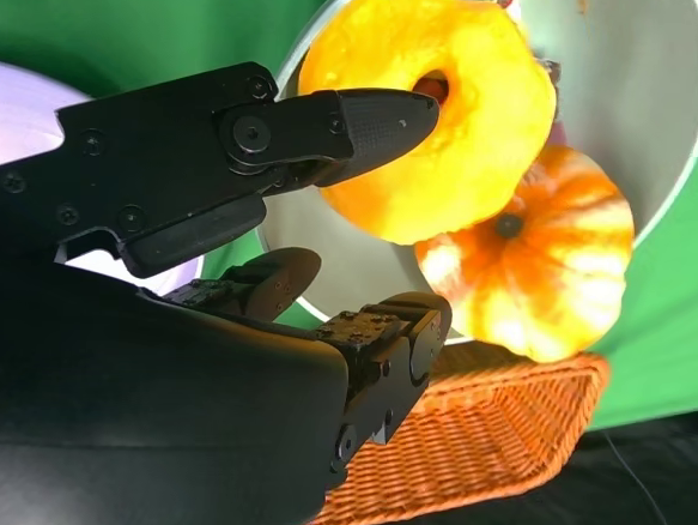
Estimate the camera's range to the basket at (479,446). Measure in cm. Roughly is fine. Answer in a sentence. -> The basket at (479,446) lies at roughly 45 centimetres from the camera.
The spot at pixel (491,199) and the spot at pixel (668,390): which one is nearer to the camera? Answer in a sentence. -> Looking at the spot at pixel (491,199) and the spot at pixel (668,390), what sits nearer the lens is the spot at pixel (491,199).
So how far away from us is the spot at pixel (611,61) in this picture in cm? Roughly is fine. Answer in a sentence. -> Relative to the camera, the spot at pixel (611,61) sits at a depth of 22 centimetres.
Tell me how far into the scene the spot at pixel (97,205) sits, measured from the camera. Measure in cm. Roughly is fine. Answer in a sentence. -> Measured from the camera, the spot at pixel (97,205) is 7 centimetres away.
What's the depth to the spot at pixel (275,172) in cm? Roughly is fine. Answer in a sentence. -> In camera coordinates, the spot at pixel (275,172) has a depth of 9 centimetres.
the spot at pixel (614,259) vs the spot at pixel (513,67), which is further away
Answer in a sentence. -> In terms of distance to the camera, between the spot at pixel (614,259) and the spot at pixel (513,67) the larger belongs to the spot at pixel (614,259).
